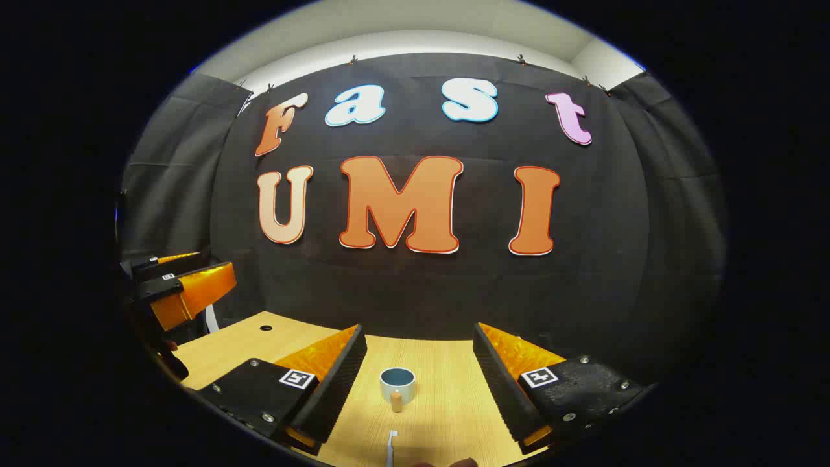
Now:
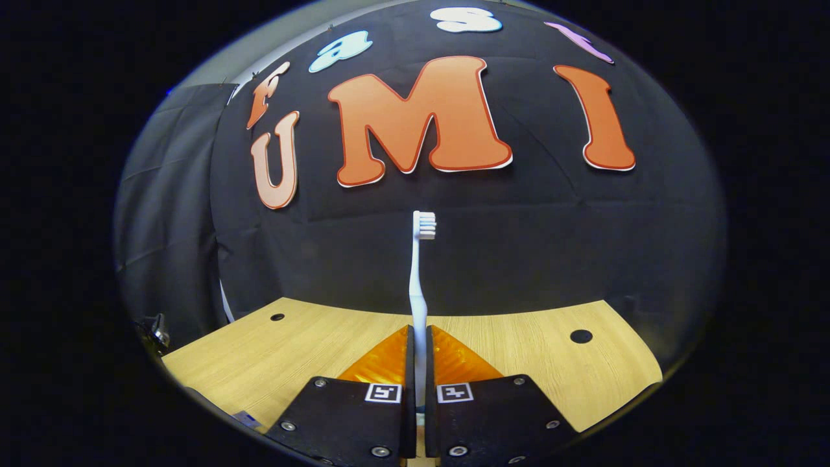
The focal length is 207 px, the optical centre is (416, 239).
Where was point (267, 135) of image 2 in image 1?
[277, 174]
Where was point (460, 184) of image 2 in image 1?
[421, 258]
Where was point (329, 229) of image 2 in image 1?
[323, 270]
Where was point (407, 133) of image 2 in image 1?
[395, 219]
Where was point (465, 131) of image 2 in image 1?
[432, 225]
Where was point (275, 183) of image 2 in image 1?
[280, 222]
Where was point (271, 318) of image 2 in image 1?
[260, 328]
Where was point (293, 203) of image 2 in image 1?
[295, 243]
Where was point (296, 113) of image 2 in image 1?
[309, 168]
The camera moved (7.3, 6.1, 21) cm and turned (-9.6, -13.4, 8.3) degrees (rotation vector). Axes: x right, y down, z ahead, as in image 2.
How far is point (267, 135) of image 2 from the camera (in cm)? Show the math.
Match in image 1: (277, 174)
Lens distortion: too large to triangulate
Depth ~ 43.6 cm
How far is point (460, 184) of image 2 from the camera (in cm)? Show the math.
Match in image 1: (421, 258)
Lens distortion: too large to triangulate
Depth ~ 34.0 cm
